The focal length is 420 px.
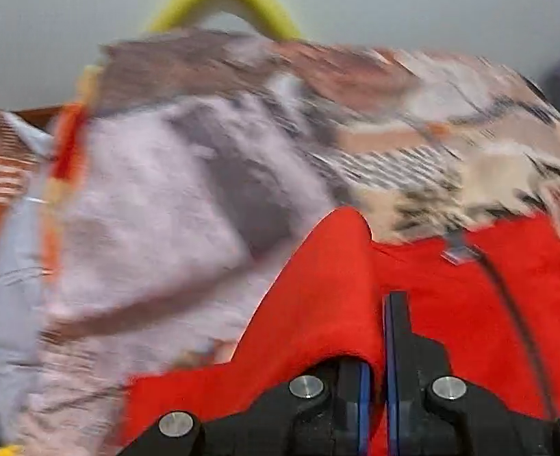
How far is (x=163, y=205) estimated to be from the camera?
32.9 centimetres

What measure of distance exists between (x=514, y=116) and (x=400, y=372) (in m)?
0.48

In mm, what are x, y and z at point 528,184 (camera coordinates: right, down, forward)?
(258, -44, 382)

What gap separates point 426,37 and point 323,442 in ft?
4.16

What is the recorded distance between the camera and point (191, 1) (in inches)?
38.18

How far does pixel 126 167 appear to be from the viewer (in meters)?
0.33

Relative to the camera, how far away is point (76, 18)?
97.0 centimetres

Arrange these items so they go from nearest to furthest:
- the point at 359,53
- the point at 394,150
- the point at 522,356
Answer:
the point at 522,356
the point at 394,150
the point at 359,53

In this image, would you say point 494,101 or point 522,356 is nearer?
point 522,356

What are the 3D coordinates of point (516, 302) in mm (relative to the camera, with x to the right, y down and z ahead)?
(179, 60, 284)

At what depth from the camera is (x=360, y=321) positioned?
0.10 metres

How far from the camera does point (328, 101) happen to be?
1.520ft

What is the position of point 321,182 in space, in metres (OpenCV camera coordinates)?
(0.039, -0.044, 0.398)

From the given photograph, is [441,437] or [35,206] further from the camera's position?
[35,206]

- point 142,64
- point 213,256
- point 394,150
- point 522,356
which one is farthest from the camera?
point 394,150

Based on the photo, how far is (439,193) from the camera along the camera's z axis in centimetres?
39.0

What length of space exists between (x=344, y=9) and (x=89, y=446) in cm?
112.3

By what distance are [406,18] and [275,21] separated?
0.38m

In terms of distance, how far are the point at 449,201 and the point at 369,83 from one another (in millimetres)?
190

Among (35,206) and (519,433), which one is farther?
(35,206)

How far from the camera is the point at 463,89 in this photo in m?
0.50

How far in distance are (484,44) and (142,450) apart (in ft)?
4.53

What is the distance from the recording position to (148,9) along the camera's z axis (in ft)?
3.24
